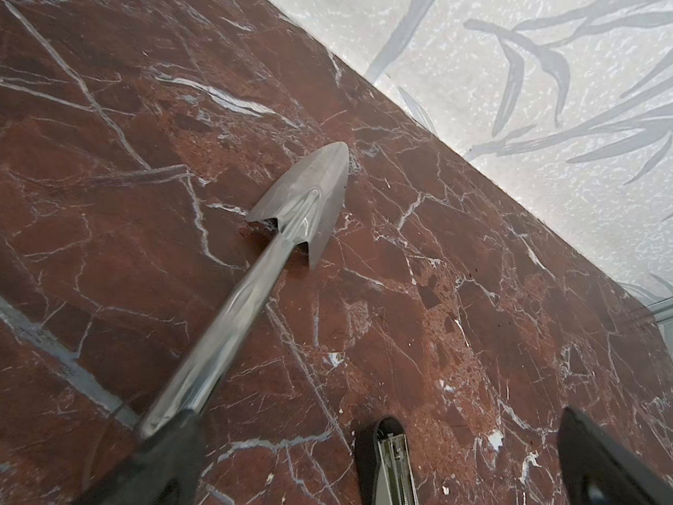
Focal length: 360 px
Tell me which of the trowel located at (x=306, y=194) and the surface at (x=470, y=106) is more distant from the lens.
the surface at (x=470, y=106)
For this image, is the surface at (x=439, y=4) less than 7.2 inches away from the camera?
no
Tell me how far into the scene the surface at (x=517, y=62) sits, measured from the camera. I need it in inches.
approximately 18.0 inches
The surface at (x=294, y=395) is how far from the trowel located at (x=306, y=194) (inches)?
approximately 5.4 inches
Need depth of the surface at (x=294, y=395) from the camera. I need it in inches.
approximately 9.7 inches
